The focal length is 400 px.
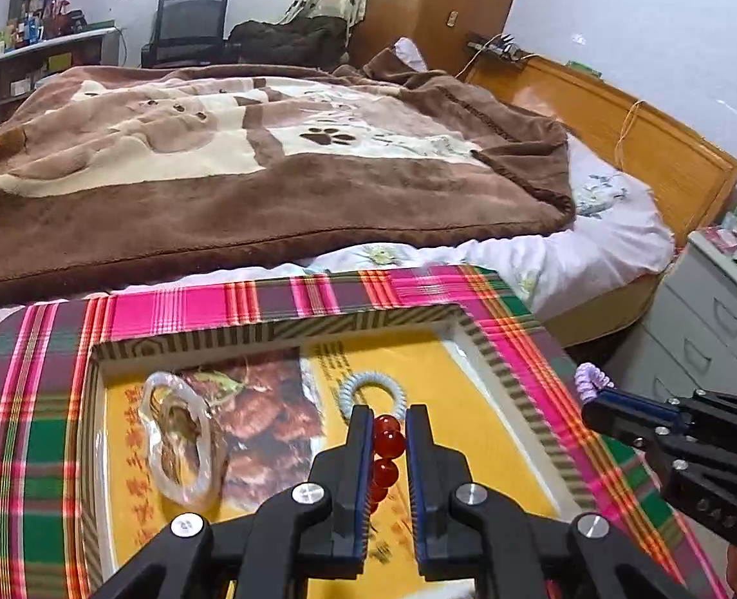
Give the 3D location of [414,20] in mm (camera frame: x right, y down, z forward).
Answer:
(203, -1383, 1599)

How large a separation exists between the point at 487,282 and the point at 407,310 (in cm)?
16.7

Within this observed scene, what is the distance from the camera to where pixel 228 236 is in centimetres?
51.0

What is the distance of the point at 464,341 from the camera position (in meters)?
0.363

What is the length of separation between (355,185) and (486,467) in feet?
1.889

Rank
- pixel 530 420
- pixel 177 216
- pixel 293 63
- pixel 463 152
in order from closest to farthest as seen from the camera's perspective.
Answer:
pixel 530 420 → pixel 177 216 → pixel 463 152 → pixel 293 63

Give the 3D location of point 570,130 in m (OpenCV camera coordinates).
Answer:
(0.828, -0.715, 1.385)

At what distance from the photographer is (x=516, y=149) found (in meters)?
1.064

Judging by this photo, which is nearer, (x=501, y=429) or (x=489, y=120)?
(x=501, y=429)

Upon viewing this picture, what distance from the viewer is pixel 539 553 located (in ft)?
0.188

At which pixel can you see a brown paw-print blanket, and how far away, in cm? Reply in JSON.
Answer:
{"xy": [203, 172], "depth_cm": 63.4}

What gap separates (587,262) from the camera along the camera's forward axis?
0.728 metres

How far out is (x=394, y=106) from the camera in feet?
4.341

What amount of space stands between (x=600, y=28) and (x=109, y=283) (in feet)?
6.390

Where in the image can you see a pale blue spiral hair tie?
[373,386]

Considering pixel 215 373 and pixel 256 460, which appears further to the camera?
pixel 215 373

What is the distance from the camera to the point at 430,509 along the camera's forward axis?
0.250ft

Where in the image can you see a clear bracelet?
[183, 458]

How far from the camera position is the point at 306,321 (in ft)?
1.041

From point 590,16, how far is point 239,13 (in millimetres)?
1926

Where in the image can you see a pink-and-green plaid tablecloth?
(16, 442)
